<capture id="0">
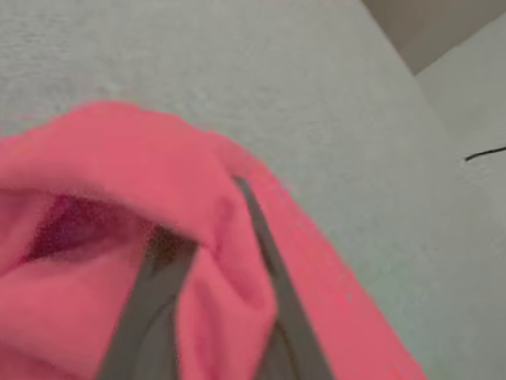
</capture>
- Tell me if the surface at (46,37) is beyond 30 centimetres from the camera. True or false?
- False.
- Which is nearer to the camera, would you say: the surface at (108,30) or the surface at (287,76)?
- The surface at (108,30).
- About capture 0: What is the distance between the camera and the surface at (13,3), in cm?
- 24.1 centimetres.
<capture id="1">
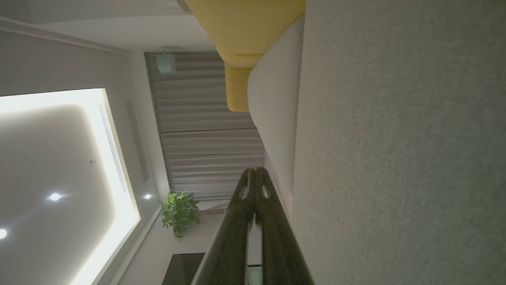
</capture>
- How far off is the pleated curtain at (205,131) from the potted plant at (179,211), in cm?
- 159.4 centimetres.
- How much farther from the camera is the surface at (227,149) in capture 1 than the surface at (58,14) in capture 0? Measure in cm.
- 378.6 centimetres.
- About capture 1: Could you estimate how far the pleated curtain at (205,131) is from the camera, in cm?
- 388.9 centimetres.
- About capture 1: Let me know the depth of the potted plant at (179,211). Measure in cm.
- 343.3 centimetres.
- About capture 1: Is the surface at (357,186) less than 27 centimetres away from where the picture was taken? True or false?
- True.
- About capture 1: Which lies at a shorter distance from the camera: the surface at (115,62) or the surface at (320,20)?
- The surface at (320,20).
